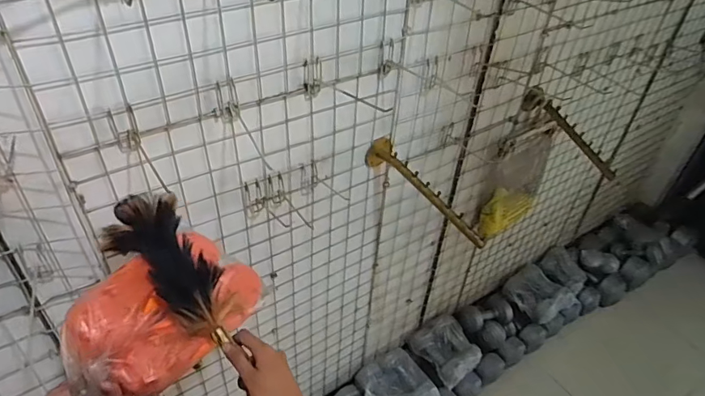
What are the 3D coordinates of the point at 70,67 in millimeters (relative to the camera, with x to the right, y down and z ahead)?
(-347, -160, 555)

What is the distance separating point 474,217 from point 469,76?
0.492 metres

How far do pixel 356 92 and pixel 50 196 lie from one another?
0.520 meters

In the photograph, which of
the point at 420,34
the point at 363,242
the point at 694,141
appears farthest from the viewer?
the point at 694,141

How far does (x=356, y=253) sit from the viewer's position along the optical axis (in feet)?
3.775

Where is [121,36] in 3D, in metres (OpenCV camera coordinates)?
(-0.290, -0.203, 0.569)

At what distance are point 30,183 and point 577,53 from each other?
1249 millimetres

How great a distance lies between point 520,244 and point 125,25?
1540 mm

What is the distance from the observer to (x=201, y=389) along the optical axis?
3.502 ft

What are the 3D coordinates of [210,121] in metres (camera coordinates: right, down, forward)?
(-0.221, -0.119, 0.710)

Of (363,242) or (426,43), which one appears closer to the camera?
(426,43)

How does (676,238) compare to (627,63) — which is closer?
(627,63)

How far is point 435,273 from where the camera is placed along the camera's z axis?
1.469 meters

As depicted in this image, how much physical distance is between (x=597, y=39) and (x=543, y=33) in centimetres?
26.0

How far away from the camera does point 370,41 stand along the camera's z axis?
31.88 inches

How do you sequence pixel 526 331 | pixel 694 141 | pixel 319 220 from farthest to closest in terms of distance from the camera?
pixel 694 141 > pixel 526 331 > pixel 319 220

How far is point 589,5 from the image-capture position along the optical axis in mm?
1115

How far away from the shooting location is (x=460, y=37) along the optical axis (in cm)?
93.1

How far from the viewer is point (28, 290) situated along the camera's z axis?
67.4 cm

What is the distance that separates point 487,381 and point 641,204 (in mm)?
1138

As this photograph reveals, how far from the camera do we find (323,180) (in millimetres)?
929

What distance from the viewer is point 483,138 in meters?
1.187

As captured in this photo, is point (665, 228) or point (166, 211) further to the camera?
point (665, 228)
